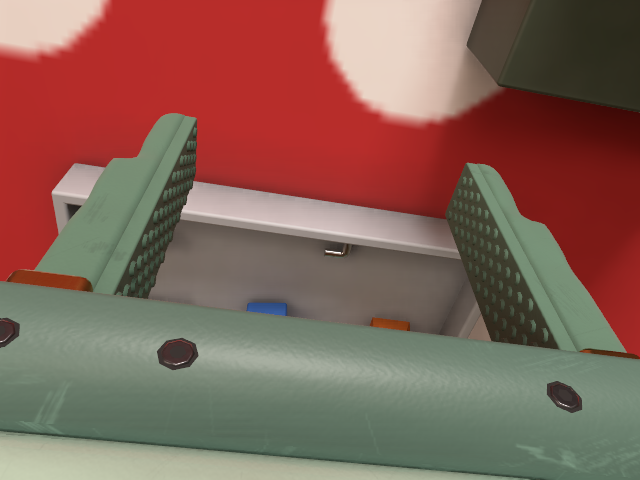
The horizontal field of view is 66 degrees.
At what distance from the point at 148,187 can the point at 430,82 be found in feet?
0.689

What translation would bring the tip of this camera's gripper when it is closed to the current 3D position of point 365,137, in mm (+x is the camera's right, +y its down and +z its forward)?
(25, -40, 146)

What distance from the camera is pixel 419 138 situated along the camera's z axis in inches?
11.70

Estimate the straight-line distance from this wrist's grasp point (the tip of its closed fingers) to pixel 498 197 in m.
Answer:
0.050

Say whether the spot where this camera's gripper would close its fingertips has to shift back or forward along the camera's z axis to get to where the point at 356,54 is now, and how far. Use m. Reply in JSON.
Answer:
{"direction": "forward", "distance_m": 0.115}

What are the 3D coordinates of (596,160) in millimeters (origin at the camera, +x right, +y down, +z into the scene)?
(173, -50, 307)

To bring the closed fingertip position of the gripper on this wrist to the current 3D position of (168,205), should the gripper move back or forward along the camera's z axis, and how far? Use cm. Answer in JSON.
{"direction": "back", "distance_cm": 3.4}

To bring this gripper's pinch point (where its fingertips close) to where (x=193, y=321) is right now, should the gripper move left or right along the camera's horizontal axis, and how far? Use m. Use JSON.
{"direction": "left", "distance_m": 0.019}

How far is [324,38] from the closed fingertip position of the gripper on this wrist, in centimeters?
14.0

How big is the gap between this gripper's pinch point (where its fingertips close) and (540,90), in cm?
12.4

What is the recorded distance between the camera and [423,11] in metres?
0.253

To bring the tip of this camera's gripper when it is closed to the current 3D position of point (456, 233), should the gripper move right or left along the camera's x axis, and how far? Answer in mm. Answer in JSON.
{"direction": "right", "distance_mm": 38}

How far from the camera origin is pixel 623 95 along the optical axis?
0.219 m

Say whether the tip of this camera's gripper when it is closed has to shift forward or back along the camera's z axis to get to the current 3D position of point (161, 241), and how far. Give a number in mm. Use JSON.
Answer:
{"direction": "back", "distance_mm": 38}

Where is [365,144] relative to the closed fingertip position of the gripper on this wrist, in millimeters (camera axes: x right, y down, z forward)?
(25, -36, 148)

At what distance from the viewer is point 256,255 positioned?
34.3 centimetres

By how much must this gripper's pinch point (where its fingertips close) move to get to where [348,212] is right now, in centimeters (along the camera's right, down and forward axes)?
(1.6, 0.4, 16.6)

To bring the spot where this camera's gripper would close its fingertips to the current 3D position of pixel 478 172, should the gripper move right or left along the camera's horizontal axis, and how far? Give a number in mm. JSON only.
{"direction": "right", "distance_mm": 44}

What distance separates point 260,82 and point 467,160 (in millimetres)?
135

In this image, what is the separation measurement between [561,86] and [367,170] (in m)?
0.124
